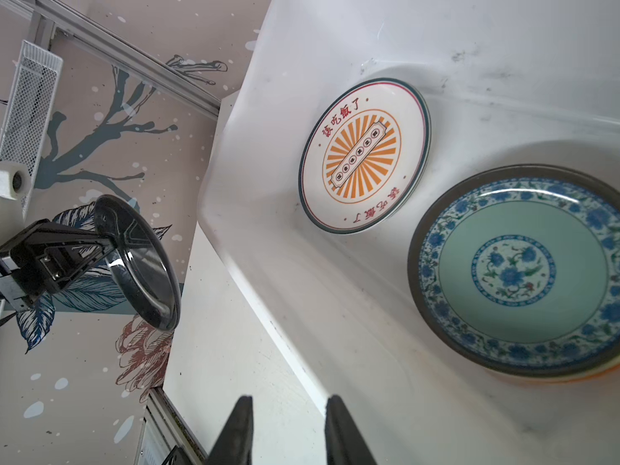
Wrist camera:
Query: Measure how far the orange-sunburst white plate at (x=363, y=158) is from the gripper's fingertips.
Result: About 31.0 centimeters straight-line.
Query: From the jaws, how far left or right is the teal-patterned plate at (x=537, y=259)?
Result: For the teal-patterned plate at (x=537, y=259): 19.4 centimeters right.
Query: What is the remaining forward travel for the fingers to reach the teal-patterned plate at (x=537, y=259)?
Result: Around 12.7 centimeters forward.
